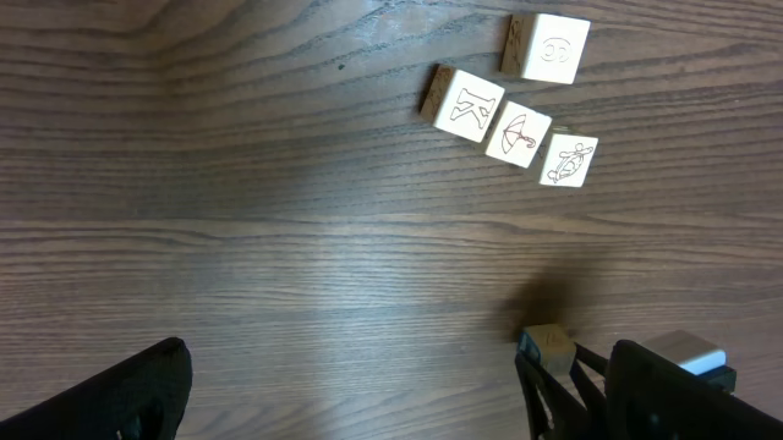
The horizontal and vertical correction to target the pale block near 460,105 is 3.4 cm to the right and 3.6 cm up.
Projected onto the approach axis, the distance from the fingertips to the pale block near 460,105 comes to 13.5 cm.
